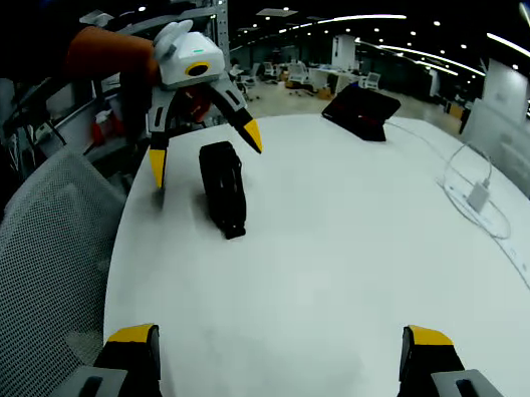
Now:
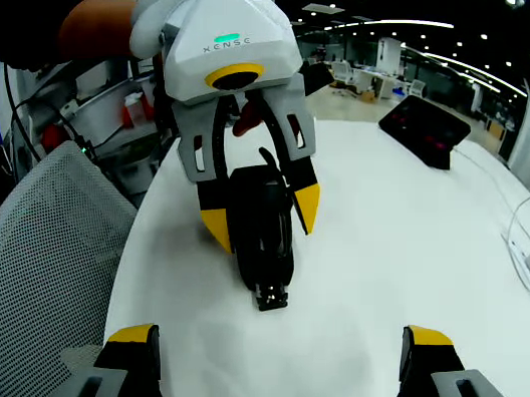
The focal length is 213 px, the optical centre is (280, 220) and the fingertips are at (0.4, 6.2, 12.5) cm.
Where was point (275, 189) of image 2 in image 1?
[229, 152]
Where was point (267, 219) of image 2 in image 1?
[226, 170]
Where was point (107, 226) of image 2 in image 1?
[101, 222]
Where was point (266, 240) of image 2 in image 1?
[224, 181]
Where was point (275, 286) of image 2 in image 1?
[237, 223]
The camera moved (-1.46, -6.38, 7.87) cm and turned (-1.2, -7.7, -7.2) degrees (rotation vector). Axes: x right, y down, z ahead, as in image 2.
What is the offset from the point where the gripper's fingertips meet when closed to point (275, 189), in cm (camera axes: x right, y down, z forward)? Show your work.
Same point in image 1: (229, 152)
Lens distortion: too large to triangulate
Estimated depth ≈ 14.3 cm
Right of the camera = (x - centre x) * depth / focal length = (275 - 280) * 14.3 / 213 = -0.3 cm
Down from the camera = (y - centre y) * depth / focal length = (189 - 220) * 14.3 / 213 = -2.1 cm
From the fingertips = (right, down, depth) - fingertips = (-0.3, -2.1, 14.3) - (0.4, 6.2, 12.5) = (-0.7, -8.3, 1.8) cm
Between the fingers? no
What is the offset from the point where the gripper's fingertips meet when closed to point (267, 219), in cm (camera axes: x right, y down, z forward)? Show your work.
Same point in image 1: (226, 170)
Lens distortion: too large to triangulate
Estimated depth ≈ 14.5 cm
Right of the camera = (x - centre x) * depth / focal length = (267 - 280) * 14.5 / 213 = -0.9 cm
Down from the camera = (y - centre y) * depth / focal length = (219 - 220) * 14.5 / 213 = -0.1 cm
From the fingertips = (right, down, depth) - fingertips = (-0.9, -0.1, 14.5) - (0.4, 6.2, 12.5) = (-1.3, -6.3, 2.0) cm
Between the fingers? no
